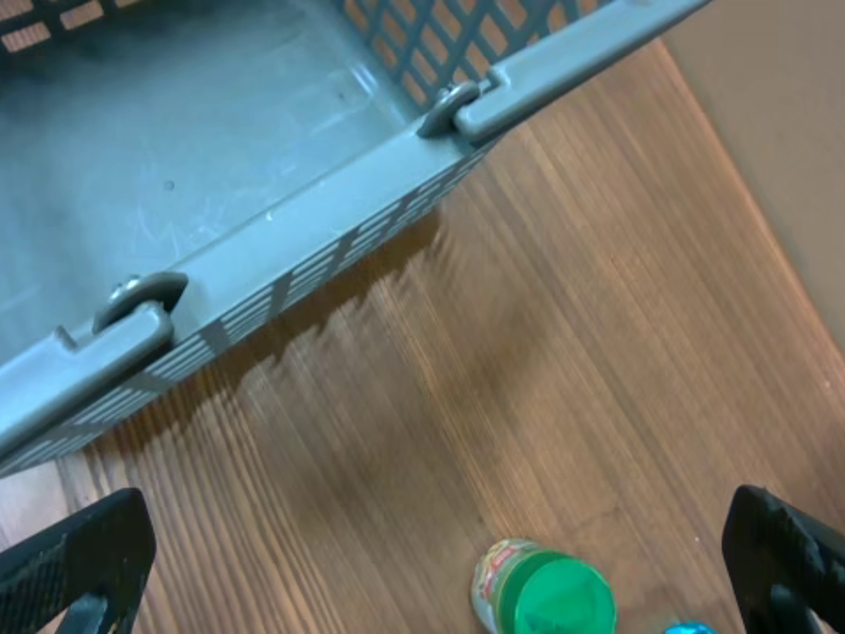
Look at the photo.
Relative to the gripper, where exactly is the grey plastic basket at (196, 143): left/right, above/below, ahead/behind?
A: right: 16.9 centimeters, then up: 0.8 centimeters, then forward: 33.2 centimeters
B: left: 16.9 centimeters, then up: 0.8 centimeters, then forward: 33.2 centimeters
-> B: left: 16.9 centimeters, then up: 0.8 centimeters, then forward: 33.2 centimeters
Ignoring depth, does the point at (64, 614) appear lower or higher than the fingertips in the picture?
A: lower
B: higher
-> A: lower
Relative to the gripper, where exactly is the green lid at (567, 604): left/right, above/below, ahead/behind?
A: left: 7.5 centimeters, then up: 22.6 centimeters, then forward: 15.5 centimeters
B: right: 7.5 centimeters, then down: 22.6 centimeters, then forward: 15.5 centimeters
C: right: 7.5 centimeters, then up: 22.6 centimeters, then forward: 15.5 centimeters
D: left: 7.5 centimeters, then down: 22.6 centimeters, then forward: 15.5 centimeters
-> B: right: 7.5 centimeters, then down: 22.6 centimeters, then forward: 15.5 centimeters
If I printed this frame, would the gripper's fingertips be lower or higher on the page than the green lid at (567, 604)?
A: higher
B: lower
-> A: higher
